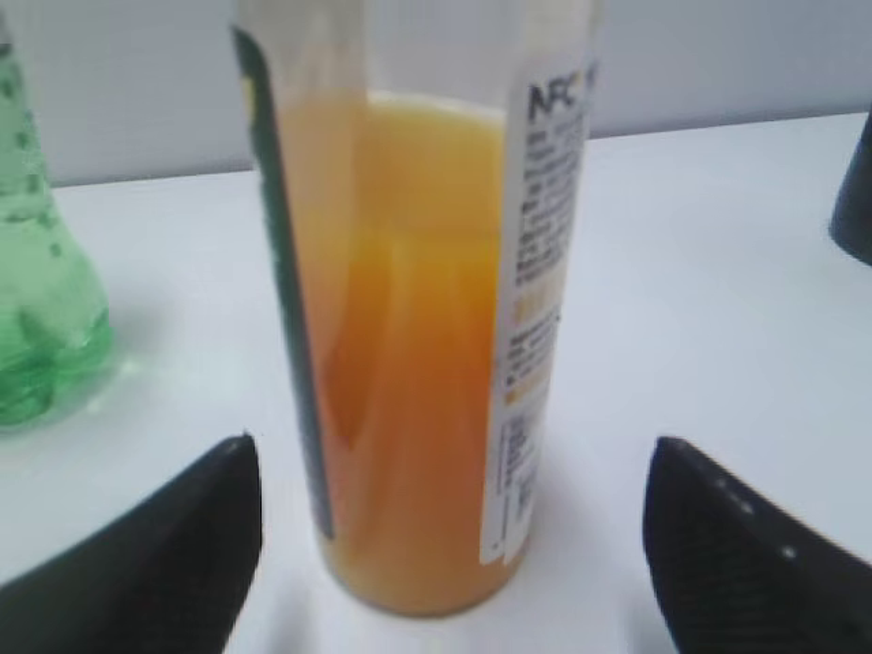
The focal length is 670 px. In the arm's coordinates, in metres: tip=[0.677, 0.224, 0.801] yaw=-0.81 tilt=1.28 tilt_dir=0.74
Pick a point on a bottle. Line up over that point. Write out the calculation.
Bottle: pixel (56, 333)
Where the gripper would land: (449, 517)
Gap right in the picture ≈ -0.100 m
Gap up in the picture ≈ 0.056 m
Picture right, in the arm's axes = (cos(yaw), sin(yaw)) = (cos(-0.81), sin(-0.81)) = (0.689, -0.724)
Picture up, in the arm's axes = (-sin(yaw), cos(yaw)) = (0.724, 0.689)
Move = gap right * picture right + gap up * picture up = -0.100 * (0.689, -0.724) + 0.056 * (0.724, 0.689) = (-0.028, 0.111) m
Target = tip + move = (0.677, 0.224) + (-0.028, 0.111) = (0.649, 0.335) m
Length of the move = sqrt((-0.028)^2 + 0.111^2) = 0.114 m
Lined up to begin with (within 0.02 m)? 0.114 >= 0.02, so no
